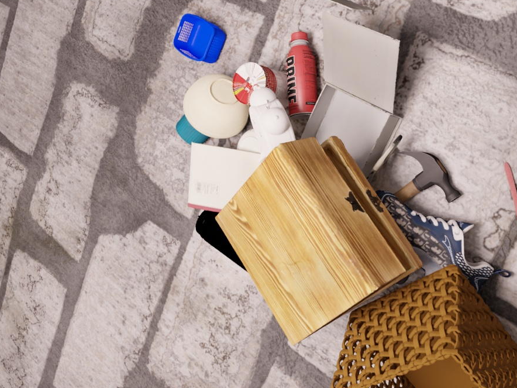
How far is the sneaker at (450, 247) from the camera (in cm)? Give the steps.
Edge pixels: (377, 191), (510, 275)
Actual span across the view ≈ 28.2 cm
Span in pixels = √((510 − 377)² + (275 − 191)²) = 157 px
Focal length ≈ 540 px
Depth = focal length × actual span ÷ span in pixels = 540 × 28.2 ÷ 157 = 97.0 cm
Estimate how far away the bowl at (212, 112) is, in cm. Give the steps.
Edge pixels: (182, 108), (248, 108)
Actual span across the view ≈ 14.5 cm
Span in pixels = 248 − 182 = 66 px
Depth = focal length × actual span ÷ span in pixels = 540 × 14.5 ÷ 66 = 118.6 cm
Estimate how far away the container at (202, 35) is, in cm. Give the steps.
Edge pixels: (176, 30), (222, 48)
Actual span across the view ≈ 11.8 cm
Span in pixels = √((222 − 176)² + (48 − 30)²) = 49 px
Depth = focal length × actual span ÷ span in pixels = 540 × 11.8 ÷ 49 = 130.0 cm
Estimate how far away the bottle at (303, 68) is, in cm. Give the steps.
Edge pixels: (298, 31), (304, 114)
Actual span across the view ≈ 17.6 cm
Span in pixels = √((304 − 298)² + (114 − 31)²) = 83 px
Depth = focal length × actual span ÷ span in pixels = 540 × 17.6 ÷ 83 = 114.5 cm
